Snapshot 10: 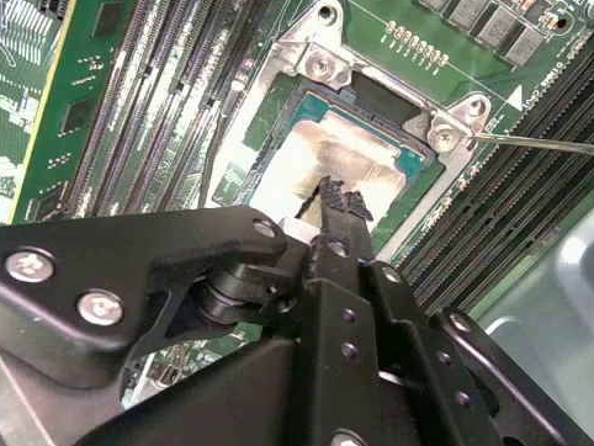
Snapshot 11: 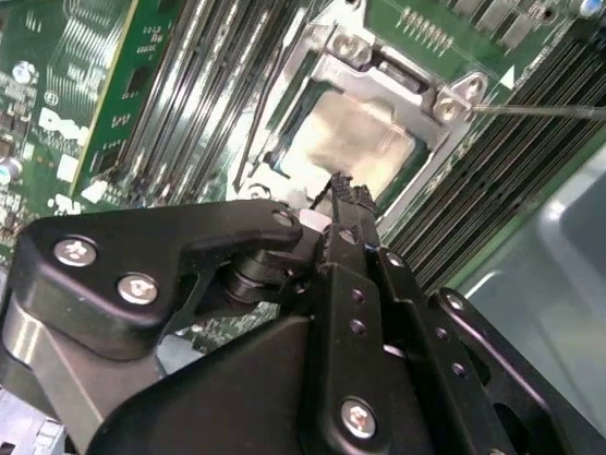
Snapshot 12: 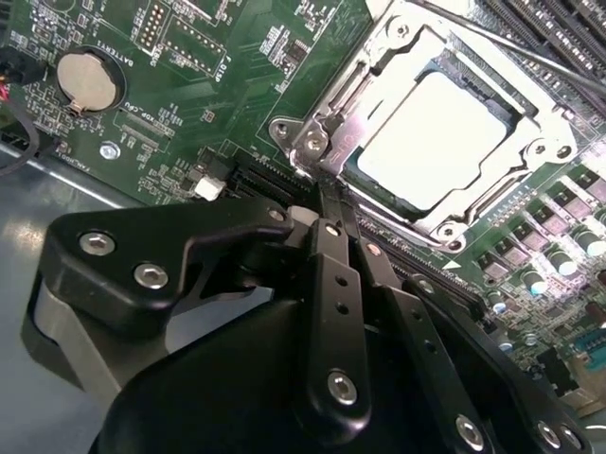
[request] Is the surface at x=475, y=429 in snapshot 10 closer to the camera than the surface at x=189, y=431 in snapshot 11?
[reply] No
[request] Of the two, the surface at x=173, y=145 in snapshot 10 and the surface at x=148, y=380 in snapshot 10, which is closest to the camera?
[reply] The surface at x=173, y=145 in snapshot 10
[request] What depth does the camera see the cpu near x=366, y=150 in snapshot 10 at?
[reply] 16 cm
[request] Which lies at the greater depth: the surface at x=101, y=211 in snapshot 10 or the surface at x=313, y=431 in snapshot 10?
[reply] The surface at x=101, y=211 in snapshot 10
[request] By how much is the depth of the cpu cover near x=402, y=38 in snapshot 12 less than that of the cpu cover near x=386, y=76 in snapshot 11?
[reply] 4 cm
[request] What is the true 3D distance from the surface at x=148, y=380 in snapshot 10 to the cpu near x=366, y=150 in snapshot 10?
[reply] 15 cm
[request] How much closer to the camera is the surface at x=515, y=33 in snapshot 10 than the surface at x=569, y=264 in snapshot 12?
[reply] 2 cm
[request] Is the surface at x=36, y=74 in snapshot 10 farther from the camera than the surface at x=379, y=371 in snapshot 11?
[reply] Yes
